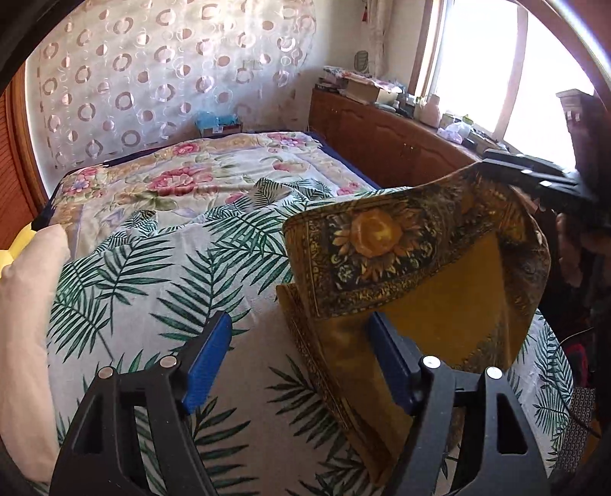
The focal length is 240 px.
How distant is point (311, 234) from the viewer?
0.424 ft

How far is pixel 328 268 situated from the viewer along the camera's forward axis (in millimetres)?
126

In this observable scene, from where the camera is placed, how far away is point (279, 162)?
0.978m

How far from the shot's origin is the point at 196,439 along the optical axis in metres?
0.102

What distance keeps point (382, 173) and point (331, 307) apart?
5.050 ft

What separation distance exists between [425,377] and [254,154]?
1103 mm

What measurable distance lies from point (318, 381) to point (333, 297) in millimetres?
61

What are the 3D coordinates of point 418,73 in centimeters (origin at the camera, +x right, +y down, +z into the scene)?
(90.8, -140.0, 121.3)

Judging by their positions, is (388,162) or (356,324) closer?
(356,324)

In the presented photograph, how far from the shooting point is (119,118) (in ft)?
3.592

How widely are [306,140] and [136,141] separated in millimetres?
1285

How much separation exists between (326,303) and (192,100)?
6.172 ft

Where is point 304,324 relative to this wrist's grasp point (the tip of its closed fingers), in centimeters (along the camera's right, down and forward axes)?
(0.4, 1.2, 2.7)

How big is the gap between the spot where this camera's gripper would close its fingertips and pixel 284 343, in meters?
0.042

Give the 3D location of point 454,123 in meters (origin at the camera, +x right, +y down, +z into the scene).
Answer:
(0.950, -0.816, 1.042)

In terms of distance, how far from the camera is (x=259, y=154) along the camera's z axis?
1.011m

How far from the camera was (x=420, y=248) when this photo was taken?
12.9 centimetres

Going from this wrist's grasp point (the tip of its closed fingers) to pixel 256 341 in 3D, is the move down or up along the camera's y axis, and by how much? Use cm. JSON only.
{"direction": "down", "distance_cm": 2.6}

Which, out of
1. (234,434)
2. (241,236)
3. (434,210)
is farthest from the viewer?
(241,236)

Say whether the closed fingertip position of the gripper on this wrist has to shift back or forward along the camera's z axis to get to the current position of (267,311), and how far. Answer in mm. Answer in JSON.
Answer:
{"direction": "forward", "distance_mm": 46}

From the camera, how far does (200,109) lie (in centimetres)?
142.0

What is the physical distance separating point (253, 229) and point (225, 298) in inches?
3.45

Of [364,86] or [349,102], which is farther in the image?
[349,102]

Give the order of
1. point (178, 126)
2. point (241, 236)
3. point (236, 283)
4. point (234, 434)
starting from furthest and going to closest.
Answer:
1. point (178, 126)
2. point (241, 236)
3. point (236, 283)
4. point (234, 434)

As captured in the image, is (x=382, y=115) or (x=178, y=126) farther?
(x=178, y=126)

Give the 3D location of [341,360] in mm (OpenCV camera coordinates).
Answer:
(23, 58, 121)

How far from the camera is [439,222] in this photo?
13.3 cm
